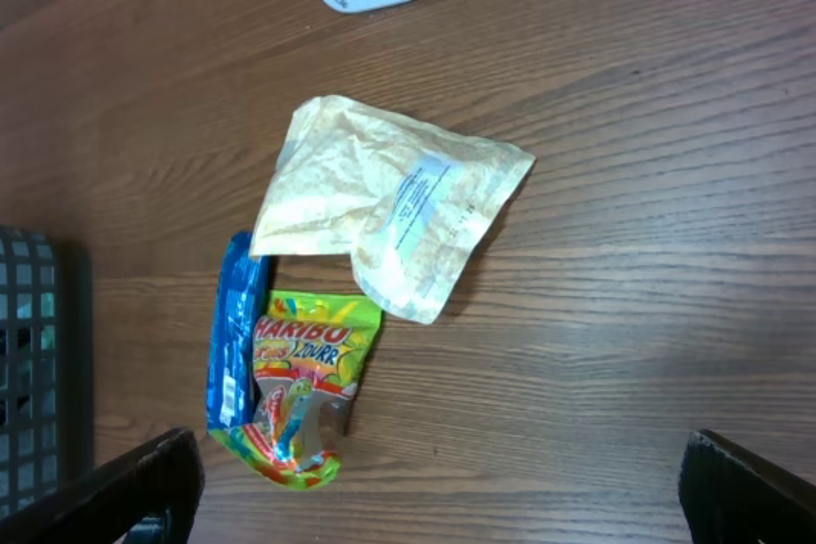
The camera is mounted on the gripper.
the barcode at (x=230, y=380) forward distance from tips along the gripper's pointing direction: 30.4 cm.
depth to the packet at (x=389, y=192): 36.2 cm.
the barcode at (x=230, y=380) side relative to gripper (left/right): Left.
